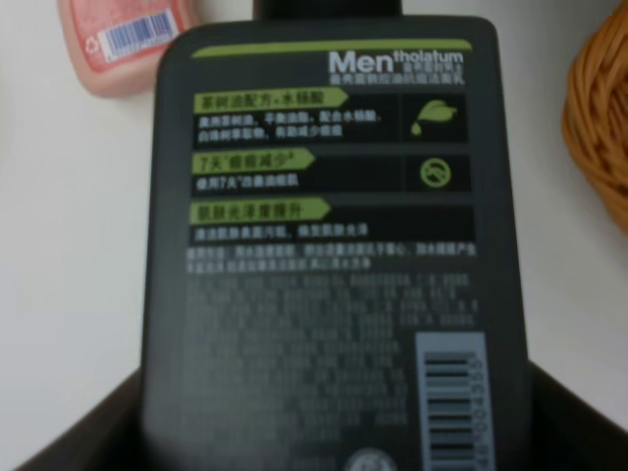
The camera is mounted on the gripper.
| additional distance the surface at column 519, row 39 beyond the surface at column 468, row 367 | 20.5 cm |
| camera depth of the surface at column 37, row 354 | 29.2 cm |
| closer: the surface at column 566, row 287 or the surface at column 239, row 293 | the surface at column 239, row 293 |
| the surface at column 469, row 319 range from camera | 8.3 cm |
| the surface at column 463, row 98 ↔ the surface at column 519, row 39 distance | 22.5 cm |
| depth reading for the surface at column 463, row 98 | 8.8 cm |
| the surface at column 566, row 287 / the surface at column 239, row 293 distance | 26.0 cm |
